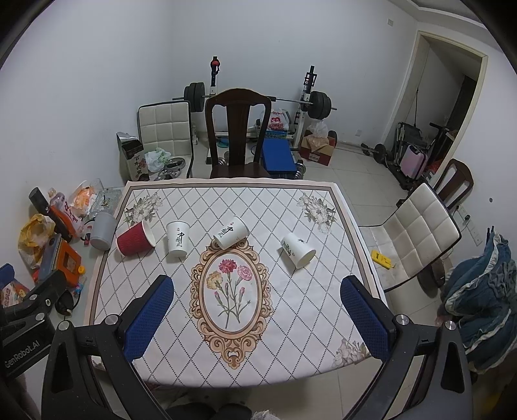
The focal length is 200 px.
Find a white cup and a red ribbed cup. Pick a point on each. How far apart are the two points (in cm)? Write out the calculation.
White cup: pixel (177, 238), depth ~ 51.7 cm
Red ribbed cup: pixel (135, 238), depth ~ 48.6 cm
Offset in the image plane ~ 12.4 cm
Depth offset = 51.7 - 48.6 = 3.1 cm
Distance = sqrt(offset in the image plane**2 + depth offset**2) = sqrt(12.4**2 + 3.1**2) = 12.8 cm
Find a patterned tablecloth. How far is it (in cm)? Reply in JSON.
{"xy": [291, 307], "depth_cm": 48.4}
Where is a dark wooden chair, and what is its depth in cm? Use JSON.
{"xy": [237, 129], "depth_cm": 120.7}
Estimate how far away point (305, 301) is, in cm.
49.8
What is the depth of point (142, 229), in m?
0.492
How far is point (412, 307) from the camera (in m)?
1.152
